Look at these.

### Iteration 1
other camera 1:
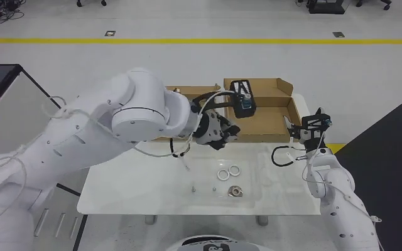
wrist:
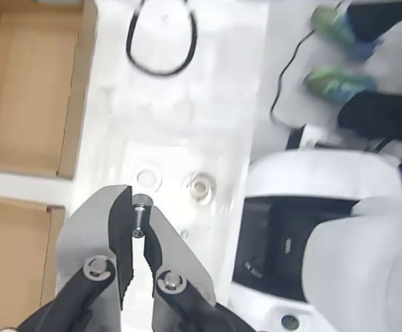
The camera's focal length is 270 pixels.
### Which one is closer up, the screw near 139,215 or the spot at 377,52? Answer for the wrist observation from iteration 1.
When the screw near 139,215 and the spot at 377,52 are compared by distance to the camera, the closer is the screw near 139,215.


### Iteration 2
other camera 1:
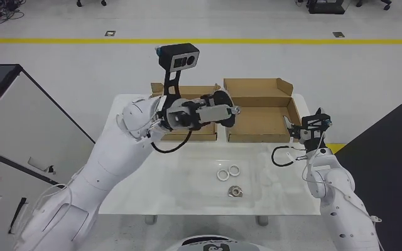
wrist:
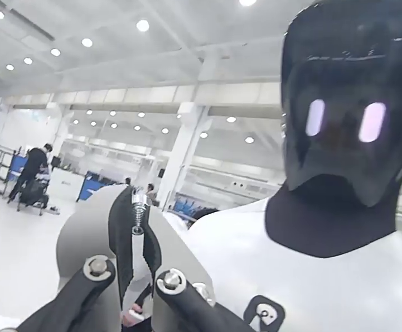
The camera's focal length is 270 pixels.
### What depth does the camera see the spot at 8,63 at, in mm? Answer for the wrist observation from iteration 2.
From the lens, the spot at 8,63 is about 6347 mm away.

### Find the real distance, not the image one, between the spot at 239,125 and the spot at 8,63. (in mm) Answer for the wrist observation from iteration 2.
The distance of the spot at 239,125 from the spot at 8,63 is about 5985 mm.

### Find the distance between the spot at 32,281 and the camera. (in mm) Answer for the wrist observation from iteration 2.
The camera depth at the spot at 32,281 is 2414 mm.

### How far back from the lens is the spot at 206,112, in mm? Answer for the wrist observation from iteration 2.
The camera sees the spot at 206,112 at a depth of 5857 mm.

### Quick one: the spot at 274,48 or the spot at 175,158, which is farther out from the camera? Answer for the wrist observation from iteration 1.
Of the pair the spot at 175,158 and the spot at 274,48, the one farther out is the spot at 274,48.

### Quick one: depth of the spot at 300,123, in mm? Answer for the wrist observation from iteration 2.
The camera is separated from the spot at 300,123 by 339 mm.

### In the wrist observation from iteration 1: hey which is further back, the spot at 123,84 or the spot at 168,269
Of the spot at 123,84 and the spot at 168,269, the more remote from the camera is the spot at 123,84.

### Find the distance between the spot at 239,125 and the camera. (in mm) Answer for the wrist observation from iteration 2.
Measured from the camera, the spot at 239,125 is 5969 mm away.

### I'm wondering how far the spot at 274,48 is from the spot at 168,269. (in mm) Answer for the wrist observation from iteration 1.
The segment joining the spot at 168,269 and the spot at 274,48 has a length of 1362 mm.

